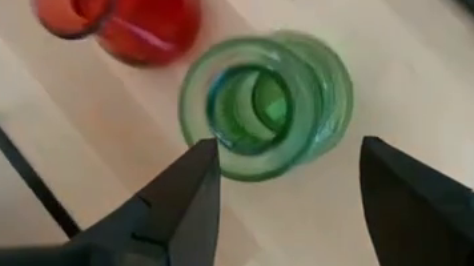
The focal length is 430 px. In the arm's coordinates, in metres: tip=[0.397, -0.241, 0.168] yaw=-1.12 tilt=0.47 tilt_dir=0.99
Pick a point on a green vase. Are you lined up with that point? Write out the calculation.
Green vase: pixel (285, 131)
Going straight down, the gripper lands at: (312, 141)
Offset right in the picture ≈ -0.009 m
Offset up in the picture ≈ 0.004 m
Picture right, in the arm's axes = (cos(yaw), sin(yaw)) = (cos(-1.12), sin(-1.12)) = (0.436, -0.900)
Picture up, in the arm's axes = (-sin(yaw), cos(yaw)) = (0.900, 0.436)
Move = offset right × picture right + offset up × picture up = -0.009 × (0.436, -0.900) + 0.004 × (0.900, 0.436) = (0.000, 0.010) m
Goal = tip + move = (0.397, -0.241) + (0.000, 0.010) = (0.397, -0.231) m
Length of the move = √(0.000² + 0.010²) = 0.010 m
Lined up (within 0.02 m)? 0.010 < 0.02, so yes
